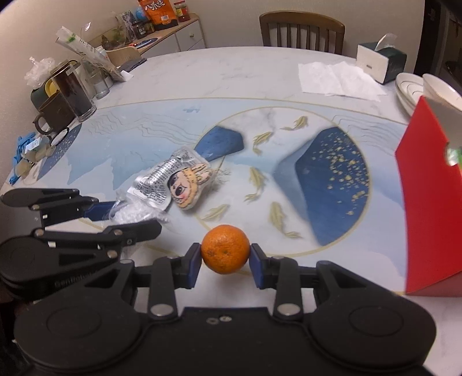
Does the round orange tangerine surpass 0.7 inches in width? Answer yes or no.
yes
